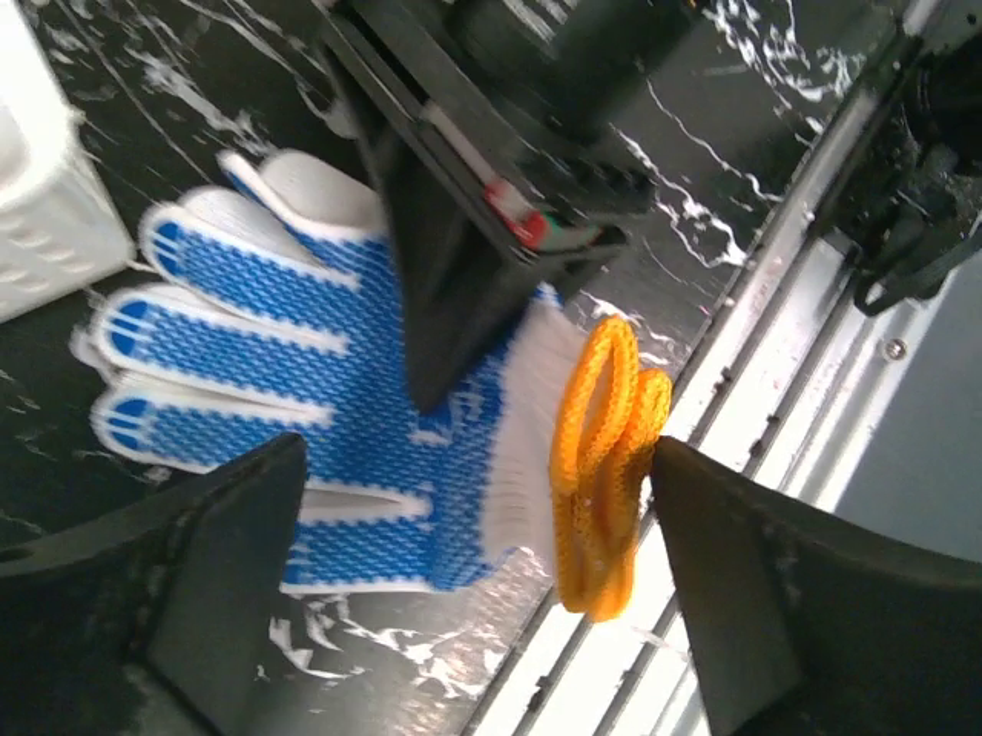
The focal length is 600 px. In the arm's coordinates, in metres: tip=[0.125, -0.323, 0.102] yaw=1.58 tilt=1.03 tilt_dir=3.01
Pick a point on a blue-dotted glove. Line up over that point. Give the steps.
Blue-dotted glove: pixel (267, 336)
Spot straight below the gripper: (432, 453)
Offset right in the picture ≈ -0.061 m
Offset up in the picture ≈ 0.042 m
Picture right, in the arm's axes = (cos(yaw), sin(yaw)) = (cos(1.58), sin(1.58)) = (-0.009, 1.000)
Picture up, in the arm's axes = (-sin(yaw), cos(yaw)) = (-1.000, -0.009)
Move = offset right * picture right + offset up * picture up = -0.061 * (-0.009, 1.000) + 0.042 * (-1.000, -0.009) = (-0.041, -0.061) m
Target = tip + move = (0.125, -0.323) + (-0.041, -0.061) = (0.084, -0.384) m
Distance to move = sqrt((-0.041)^2 + (-0.061)^2) = 0.073 m
Lined up before moving (within 0.02 m)? 0.073 >= 0.02, so no
